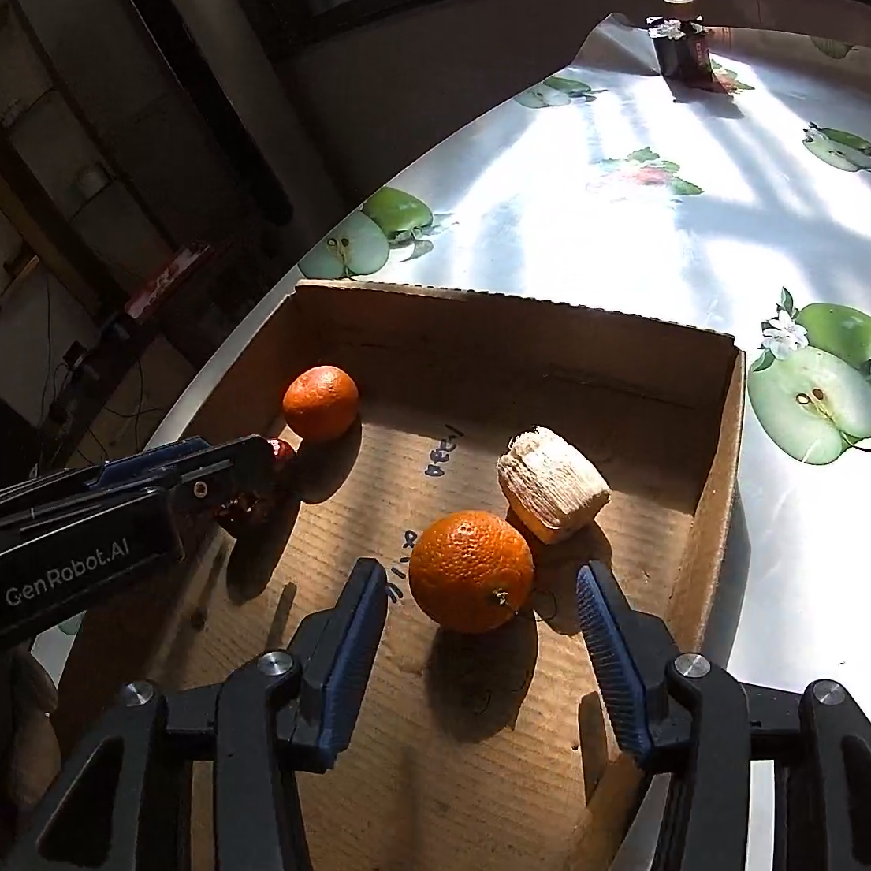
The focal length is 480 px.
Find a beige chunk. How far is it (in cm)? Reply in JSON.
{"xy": [549, 482], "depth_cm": 13.8}
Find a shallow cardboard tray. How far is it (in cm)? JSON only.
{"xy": [479, 795], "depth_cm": 11.6}
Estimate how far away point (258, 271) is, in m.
1.471
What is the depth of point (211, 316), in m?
1.383
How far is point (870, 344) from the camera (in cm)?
15.6
